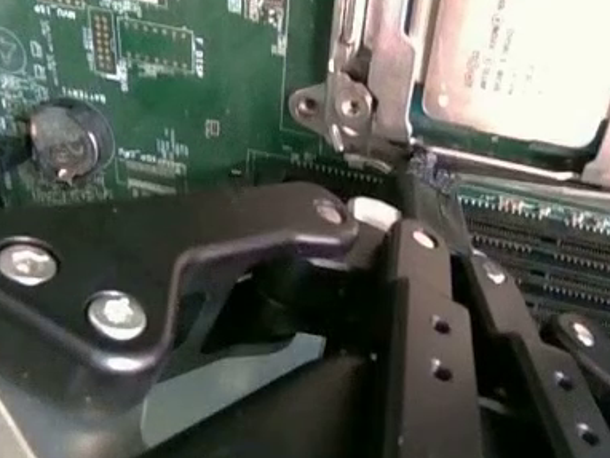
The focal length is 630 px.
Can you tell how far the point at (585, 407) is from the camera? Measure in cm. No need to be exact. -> 9
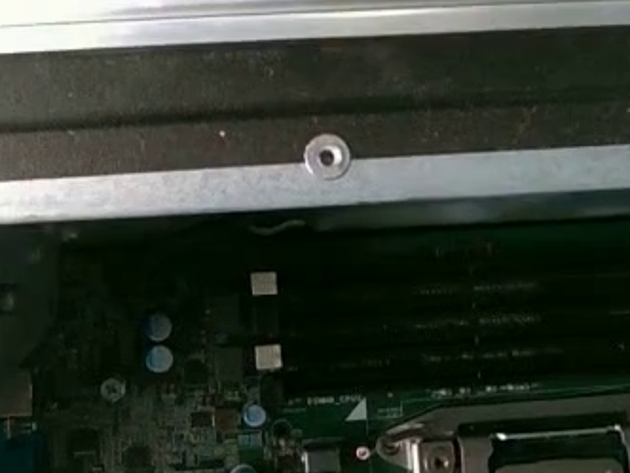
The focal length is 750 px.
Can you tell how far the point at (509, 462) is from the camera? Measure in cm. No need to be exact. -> 23
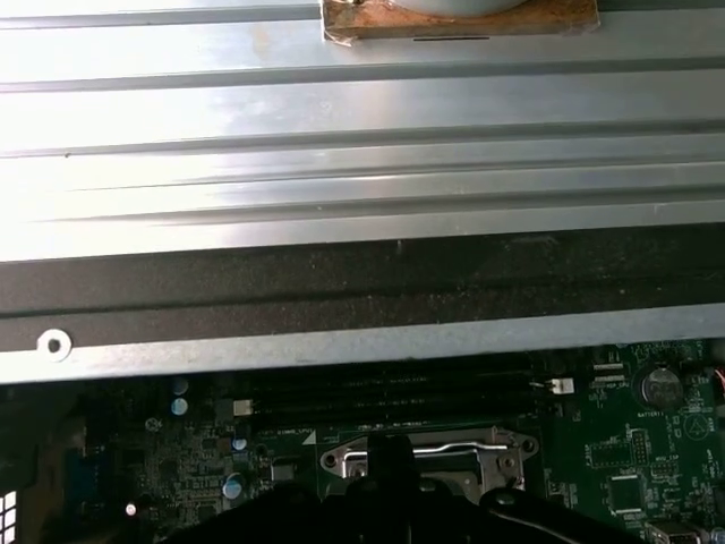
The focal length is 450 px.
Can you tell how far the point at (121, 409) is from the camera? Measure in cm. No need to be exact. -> 21
